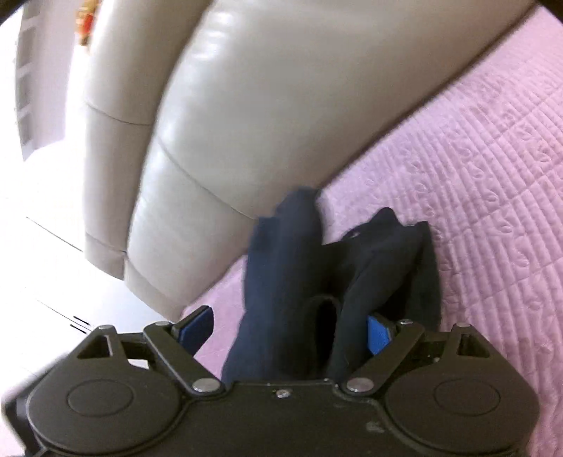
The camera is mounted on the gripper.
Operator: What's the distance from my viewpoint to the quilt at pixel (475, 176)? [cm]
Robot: 22 cm.
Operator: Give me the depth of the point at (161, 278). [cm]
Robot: 85 cm.
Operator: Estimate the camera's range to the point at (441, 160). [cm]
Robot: 28 cm.
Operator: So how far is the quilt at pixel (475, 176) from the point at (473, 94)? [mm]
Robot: 152 mm.
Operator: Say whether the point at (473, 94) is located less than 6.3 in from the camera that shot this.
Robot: No.
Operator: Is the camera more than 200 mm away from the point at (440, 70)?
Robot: Yes.
